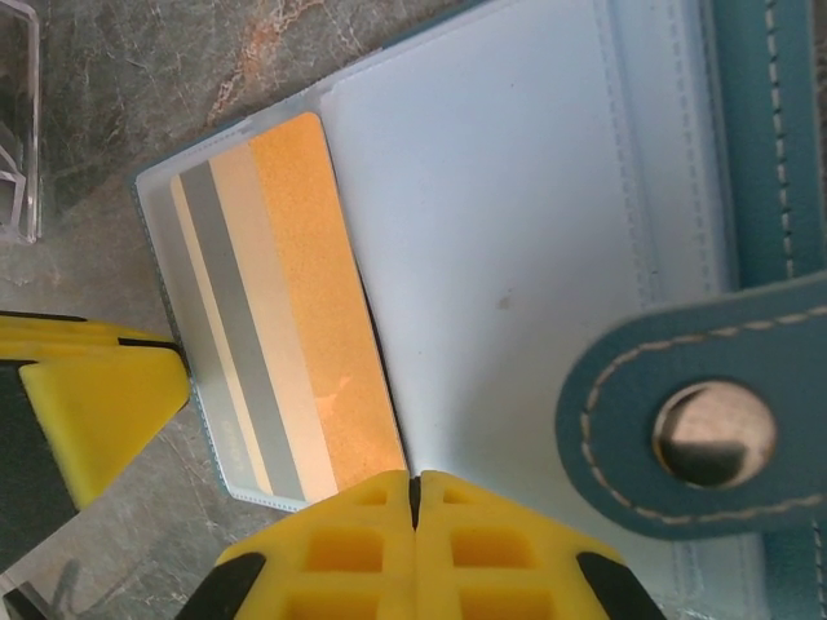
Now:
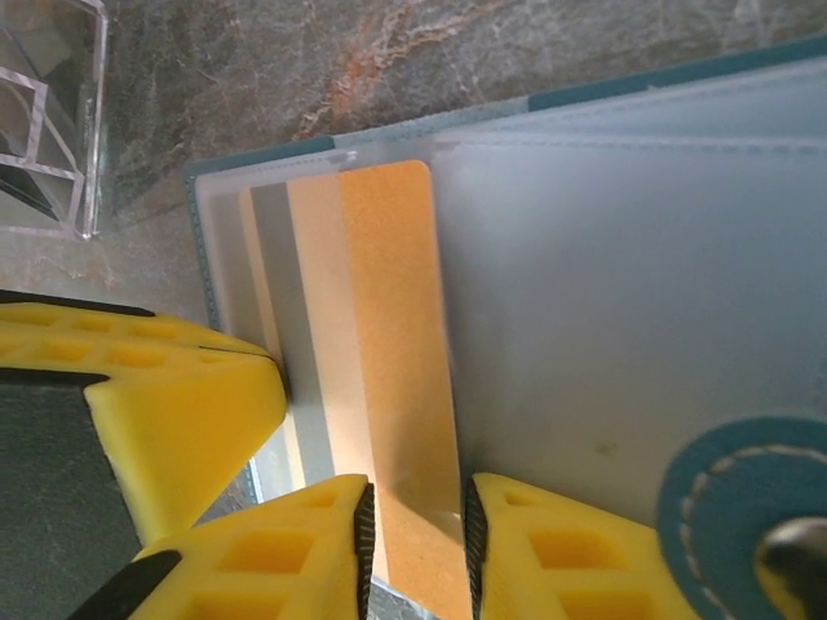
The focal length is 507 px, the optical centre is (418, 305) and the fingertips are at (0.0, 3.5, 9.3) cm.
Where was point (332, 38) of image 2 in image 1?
[238, 13]
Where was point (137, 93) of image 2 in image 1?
[72, 90]
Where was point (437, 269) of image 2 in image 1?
[337, 197]
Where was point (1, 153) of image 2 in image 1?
out of view
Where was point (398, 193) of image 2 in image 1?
[298, 142]
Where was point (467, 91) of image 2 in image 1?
[346, 41]
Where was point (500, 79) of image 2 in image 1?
[370, 27]
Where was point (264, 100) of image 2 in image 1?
[186, 77]
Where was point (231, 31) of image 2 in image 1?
[153, 19]
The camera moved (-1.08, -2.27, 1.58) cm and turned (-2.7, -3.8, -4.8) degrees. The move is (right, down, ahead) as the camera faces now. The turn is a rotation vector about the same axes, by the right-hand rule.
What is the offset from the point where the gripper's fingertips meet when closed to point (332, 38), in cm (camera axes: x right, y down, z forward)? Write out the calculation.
Same point in image 1: (238, 13)
Lens distortion: small
With the camera's turn undone = (238, 13) rotated by (2.7, 3.8, 4.8) degrees = (296, -26)
Disparity in y = -26 - 38 = -64 px
Pixels from centre = -26 - 305 = -331 px
Depth = (focal length * move down - pixels from centre * move ahead) / disparity = (507 * (-2.27) - (-331) * 1.58) / (-64) = (-1150.89 - (-522.98)) / (-64) = -627.91 / (-64) = 9.8 cm
Right of the camera = (x - centre x) * depth / focal length = (332 - 418) * 9.8 / 507 = -1.7 cm
Down from the camera = (y - centre y) * depth / focal length = (38 - 305) * 9.8 / 507 = -5.2 cm
Offset = (right, down, depth) - fingertips = (-1.7, -5.2, 9.8) - (0.0, 3.5, 9.3) = (-1.7, -8.7, 0.5) cm
Between the fingers? no
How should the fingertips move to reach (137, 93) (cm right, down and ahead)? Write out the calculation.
Same point in image 1: (72, 90)
Lens distortion: small
With the camera's turn undone = (72, 90) rotated by (2.7, 3.8, 4.8) degrees = (132, 44)
Disparity in y = 44 - 93 = -49 px
Pixels from centre = 44 - 305 = -261 px
Depth = (focal length * move down - pixels from centre * move ahead) / disparity = (507 * (-2.27) - (-261) * 1.58) / (-49) = (-1150.89 - (-412.38)) / (-49) = -738.51 / (-49) = 15.1 cm
Right of the camera ≈ -8.5 cm
Down from the camera ≈ -6.4 cm
Offset = (right, down, depth) - fingertips = (-8.5, -6.4, 15.1) - (0.0, 3.5, 9.3) = (-8.5, -9.9, 5.8) cm
Between the fingers? no
